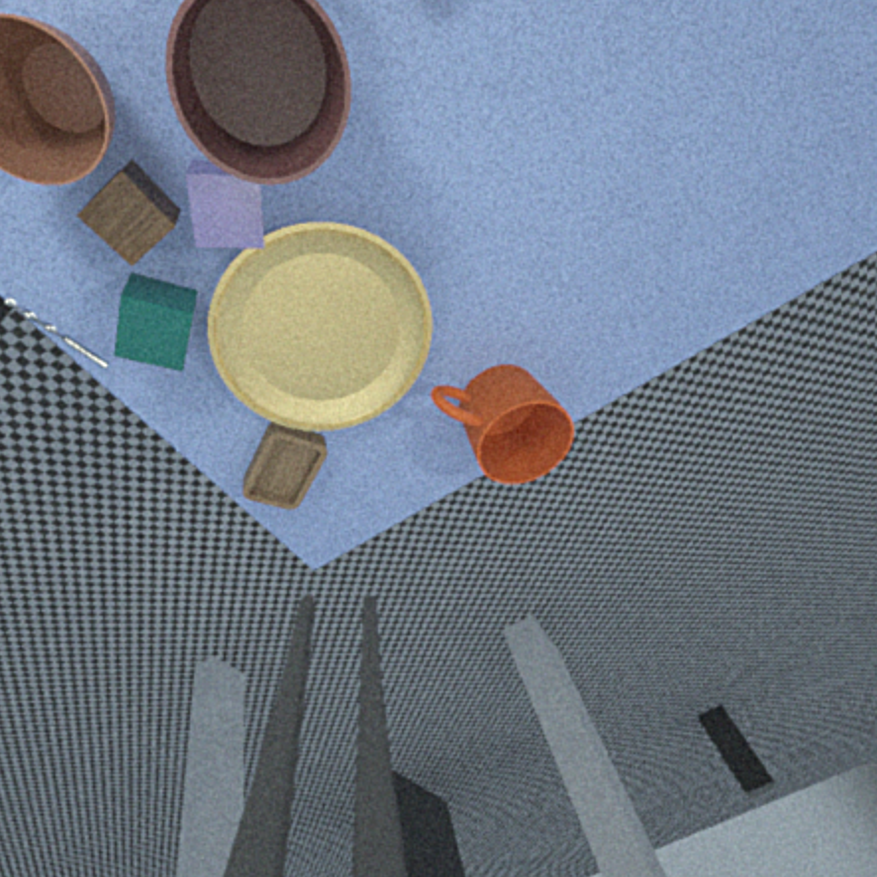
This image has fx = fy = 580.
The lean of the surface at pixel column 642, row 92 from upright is 90°.
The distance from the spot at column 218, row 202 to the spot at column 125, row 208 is 55 mm.
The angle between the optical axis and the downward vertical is 38°.
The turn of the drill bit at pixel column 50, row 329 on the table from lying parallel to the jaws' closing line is 48°.
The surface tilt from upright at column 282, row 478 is 90°.
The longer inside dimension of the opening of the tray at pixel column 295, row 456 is 67 mm.
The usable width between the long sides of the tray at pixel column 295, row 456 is 43 mm.
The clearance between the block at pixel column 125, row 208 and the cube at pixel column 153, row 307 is 19 mm.
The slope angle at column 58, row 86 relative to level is 0°.
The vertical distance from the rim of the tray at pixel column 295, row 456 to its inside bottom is 13 mm.
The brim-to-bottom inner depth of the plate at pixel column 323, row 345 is 11 mm.
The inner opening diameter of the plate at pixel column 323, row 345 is 165 mm.
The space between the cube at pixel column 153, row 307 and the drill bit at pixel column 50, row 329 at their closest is 30 mm.
